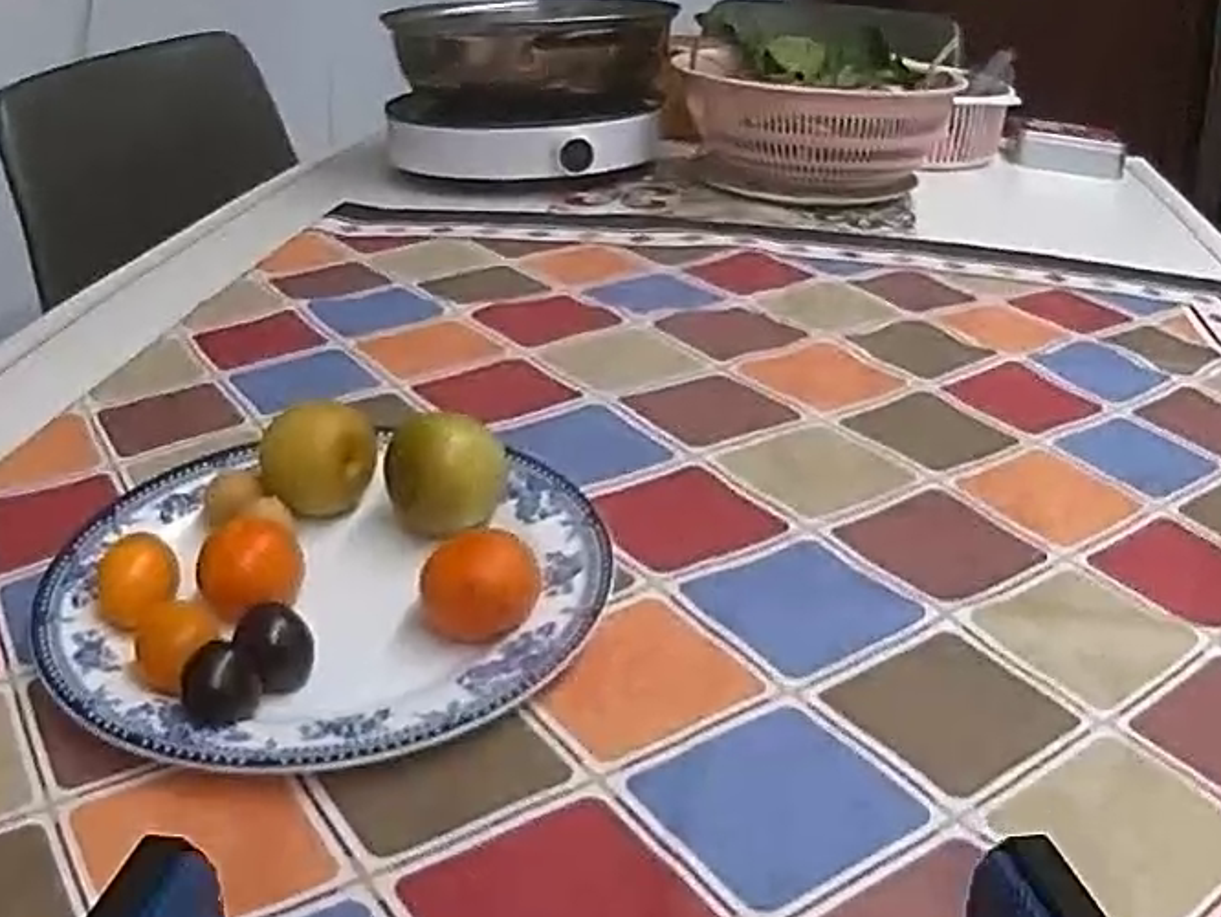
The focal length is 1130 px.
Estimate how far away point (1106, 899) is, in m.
0.290
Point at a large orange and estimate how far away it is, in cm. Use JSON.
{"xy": [481, 584], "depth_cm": 37.7}
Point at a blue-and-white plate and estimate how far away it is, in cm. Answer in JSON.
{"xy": [389, 692], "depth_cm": 36.8}
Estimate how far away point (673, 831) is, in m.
0.319
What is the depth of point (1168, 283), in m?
0.763
